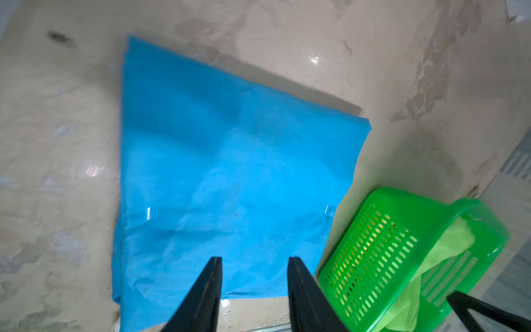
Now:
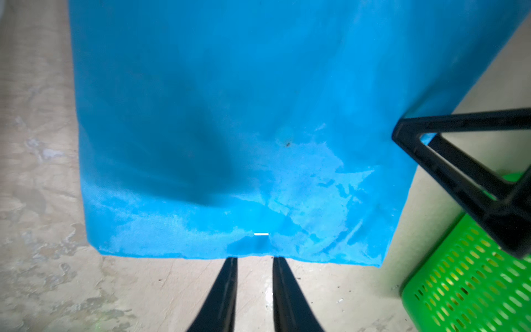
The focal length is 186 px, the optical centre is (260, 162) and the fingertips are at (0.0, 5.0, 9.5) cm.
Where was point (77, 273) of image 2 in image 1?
[19, 290]
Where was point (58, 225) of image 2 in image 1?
[2, 245]
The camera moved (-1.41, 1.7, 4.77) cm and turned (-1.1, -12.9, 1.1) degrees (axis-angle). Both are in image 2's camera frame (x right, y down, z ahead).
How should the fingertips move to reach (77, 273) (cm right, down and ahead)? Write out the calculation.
Match in image 1: (19, 290)
Lens distortion: small
Without the rotation = (19, 290) rotated by (1.1, 12.9, -1.1) degrees = (111, 262)
Parallax in x = 111 − 77 = 34 px
Pixels from centre = 111 − 260 = -149 px
Depth = (focal length × move right − pixels from centre × move ahead) ÷ parallax = (186 × (-1.41) − (-149) × 4.77) ÷ 34 = (-262.26 − (-710.73)) ÷ 34 = 448.47 ÷ 34 = 13.2 cm
Right of the camera ≈ -13.1 cm
Down from the camera ≈ 7.4 cm
Offset = (right, down, depth) − fingertips = (-13.1, 7.4, 13.2) − (0.0, 5.0, 9.5) = (-13.1, 2.4, 3.7) cm
Would the fingertips close on that exact spot? no
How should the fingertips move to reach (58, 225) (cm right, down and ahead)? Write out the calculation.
Match in image 1: (2, 245)
Lens distortion: small
Without the rotation = (2, 245) rotated by (1.1, 12.9, -1.1) degrees = (99, 227)
Parallax in x = 99 − 58 = 41 px
Pixels from centre = 99 − 260 = -161 px
Depth = (focal length × move right − pixels from centre × move ahead) ÷ parallax = (186 × (-1.41) − (-161) × 4.77) ÷ 41 = (-262.26 − (-767.97)) ÷ 41 = 505.71 ÷ 41 = 12.3 cm
Right of the camera ≈ -13.5 cm
Down from the camera ≈ 3.9 cm
Offset = (right, down, depth) − fingertips = (-13.5, 3.9, 12.3) − (0.0, 5.0, 9.5) = (-13.5, -1.1, 2.8) cm
Would the fingertips close on that exact spot? no
